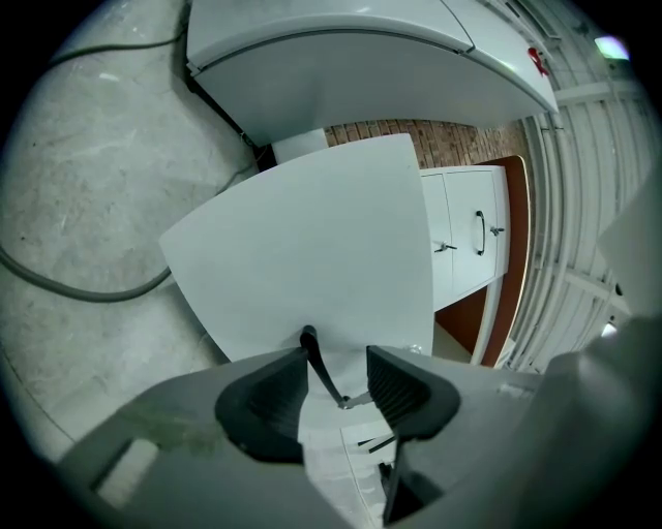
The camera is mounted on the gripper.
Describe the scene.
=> A wide fisheye view shows a gripper with two dark ribbed fingers in front of a large white panel, with a dark handle between the fingers. White cabinetry with brown trim and a large white appliance-like unit stand nearby. A cable runs across the pale concrete floor on the left, and a white ribbed ceiling or wall is on the right.
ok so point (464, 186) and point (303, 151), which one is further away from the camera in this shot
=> point (303, 151)
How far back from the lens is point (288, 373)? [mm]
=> 81
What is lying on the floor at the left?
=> It is a long grey cable or hose.
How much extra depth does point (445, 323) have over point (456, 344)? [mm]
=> 117
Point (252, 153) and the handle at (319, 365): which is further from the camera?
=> point (252, 153)
